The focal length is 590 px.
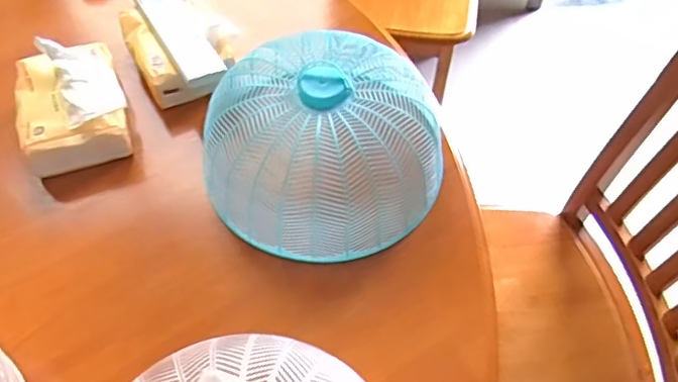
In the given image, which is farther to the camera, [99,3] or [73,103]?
[99,3]

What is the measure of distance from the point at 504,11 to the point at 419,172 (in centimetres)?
145.1

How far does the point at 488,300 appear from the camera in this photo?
53.3 cm

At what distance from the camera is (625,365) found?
0.814 meters

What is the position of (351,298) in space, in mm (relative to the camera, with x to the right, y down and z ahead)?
(11, 98, 539)

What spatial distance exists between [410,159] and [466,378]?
0.628ft

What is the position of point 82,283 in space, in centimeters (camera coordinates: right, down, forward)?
(-24.0, 8.6, 55.4)

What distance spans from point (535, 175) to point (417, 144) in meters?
0.632

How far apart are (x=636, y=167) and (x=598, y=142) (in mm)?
163

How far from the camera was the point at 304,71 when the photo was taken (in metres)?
0.536

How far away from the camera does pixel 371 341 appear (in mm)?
524

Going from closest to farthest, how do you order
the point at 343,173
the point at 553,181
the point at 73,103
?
the point at 343,173 → the point at 73,103 → the point at 553,181

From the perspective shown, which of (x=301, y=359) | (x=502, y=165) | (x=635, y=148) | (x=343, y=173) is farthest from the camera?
(x=502, y=165)

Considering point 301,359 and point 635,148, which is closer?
point 301,359

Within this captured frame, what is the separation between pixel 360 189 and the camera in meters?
0.502

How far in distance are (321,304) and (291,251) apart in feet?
0.182

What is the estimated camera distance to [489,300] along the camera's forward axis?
53.3 cm

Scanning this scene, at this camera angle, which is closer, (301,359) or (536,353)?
(301,359)

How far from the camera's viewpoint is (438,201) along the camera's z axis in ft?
1.916

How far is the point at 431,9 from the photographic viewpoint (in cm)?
116.4

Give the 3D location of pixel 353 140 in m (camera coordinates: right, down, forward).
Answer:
(0.012, -0.042, 0.500)

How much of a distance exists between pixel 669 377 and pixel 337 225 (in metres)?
0.514

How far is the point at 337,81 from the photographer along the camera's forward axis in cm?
53.0
